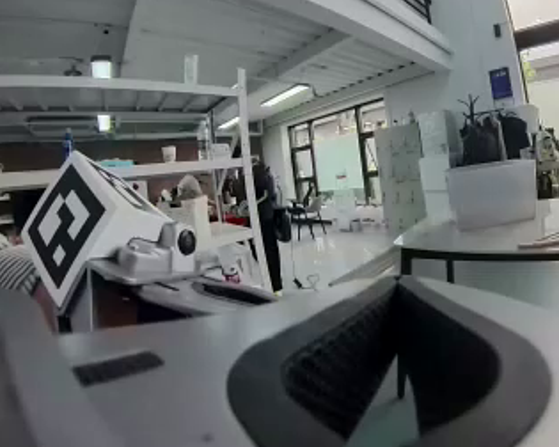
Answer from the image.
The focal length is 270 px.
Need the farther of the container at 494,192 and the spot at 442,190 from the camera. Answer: The spot at 442,190 is farther.
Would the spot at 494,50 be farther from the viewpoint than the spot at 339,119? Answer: nope
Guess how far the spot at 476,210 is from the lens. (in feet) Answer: Roughly 2.7 feet.
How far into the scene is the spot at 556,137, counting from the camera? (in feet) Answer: About 7.0 feet from the camera.
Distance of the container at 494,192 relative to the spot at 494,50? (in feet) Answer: Around 11.2 feet.
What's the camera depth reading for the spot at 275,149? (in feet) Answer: Somewhere near 19.0 feet.
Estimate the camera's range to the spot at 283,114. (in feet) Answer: Somewhere near 17.9 feet.
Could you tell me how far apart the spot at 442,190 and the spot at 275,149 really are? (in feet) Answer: Close to 12.1 feet.
